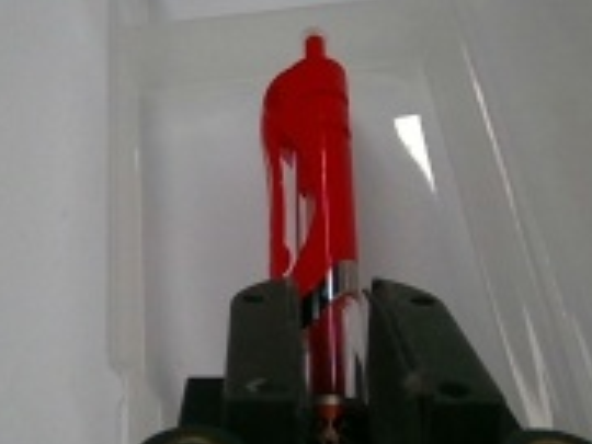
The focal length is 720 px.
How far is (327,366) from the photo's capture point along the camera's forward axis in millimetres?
95

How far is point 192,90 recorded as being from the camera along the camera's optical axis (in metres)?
0.168

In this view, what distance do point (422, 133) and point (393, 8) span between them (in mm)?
39

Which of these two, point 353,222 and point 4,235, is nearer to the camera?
point 353,222

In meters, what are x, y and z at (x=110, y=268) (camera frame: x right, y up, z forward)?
(-0.038, -0.009, 0.144)

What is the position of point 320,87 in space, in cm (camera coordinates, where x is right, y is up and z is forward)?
(0.4, 2.3, 12.7)

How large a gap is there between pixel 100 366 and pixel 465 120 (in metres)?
0.095

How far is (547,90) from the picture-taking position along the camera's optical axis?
0.167 m

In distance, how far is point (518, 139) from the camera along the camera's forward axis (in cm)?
16.0

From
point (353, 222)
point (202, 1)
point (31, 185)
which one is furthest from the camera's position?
point (202, 1)

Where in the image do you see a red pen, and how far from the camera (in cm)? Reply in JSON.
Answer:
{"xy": [310, 189], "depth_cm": 11.6}

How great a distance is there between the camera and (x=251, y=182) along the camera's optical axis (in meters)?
0.155

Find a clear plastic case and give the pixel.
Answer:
(287, 41)

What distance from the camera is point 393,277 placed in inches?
5.60

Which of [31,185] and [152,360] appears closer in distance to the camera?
[152,360]

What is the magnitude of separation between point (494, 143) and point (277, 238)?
6.3 centimetres

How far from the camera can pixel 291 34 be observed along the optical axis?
17.7 centimetres

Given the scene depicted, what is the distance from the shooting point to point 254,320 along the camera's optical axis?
0.295 feet

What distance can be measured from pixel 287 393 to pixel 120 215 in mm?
87
